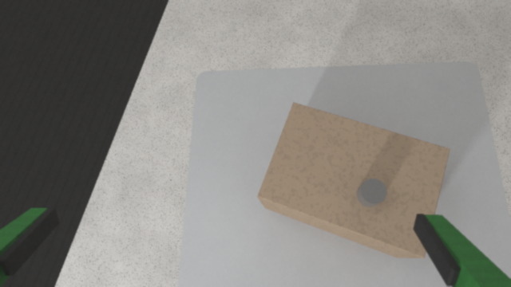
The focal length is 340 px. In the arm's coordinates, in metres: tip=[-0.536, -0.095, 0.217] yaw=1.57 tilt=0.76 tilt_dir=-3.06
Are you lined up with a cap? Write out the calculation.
Cap: at (371, 192)
Spot straight below the gripper: (279, 245)
Offset right in the picture ≈ 0.085 m
Offset up in the picture ≈ 0.042 m
Picture right, in the arm's axes = (cos(yaw), sin(yaw)) = (cos(1.57), sin(1.57)) = (0.001, 1.000)
Picture up, in the arm's axes = (-sin(yaw), cos(yaw)) = (-1.000, 0.001)
Move = offset right * picture right + offset up * picture up = 0.085 * (0.001, 1.000) + 0.042 * (-1.000, 0.001) = (-0.042, 0.085) m
Target = tip + move = (-0.536, -0.095) + (-0.042, 0.085) = (-0.578, -0.010) m
Length of the move = sqrt((-0.042)^2 + 0.085^2) = 0.095 m
Lined up (within 0.02 m)? 0.095 >= 0.02, so no
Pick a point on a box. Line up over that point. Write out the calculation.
Box: at (335, 171)
Spot straight below the gripper: (279, 245)
Offset right in the picture ≈ 0.058 m
Offset up in the picture ≈ 0.066 m
Picture right, in the arm's axes = (cos(yaw), sin(yaw)) = (cos(1.57), sin(1.57)) = (0.001, 1.000)
Picture up, in the arm's axes = (-sin(yaw), cos(yaw)) = (-1.000, 0.001)
Move = offset right * picture right + offset up * picture up = 0.058 * (0.001, 1.000) + 0.066 * (-1.000, 0.001) = (-0.066, 0.058) m
Target = tip + move = (-0.536, -0.095) + (-0.066, 0.058) = (-0.602, -0.037) m
Length of the move = sqrt((-0.066)^2 + 0.058^2) = 0.088 m
Lined up before the move (within 0.02 m)? 0.088 >= 0.02, so no
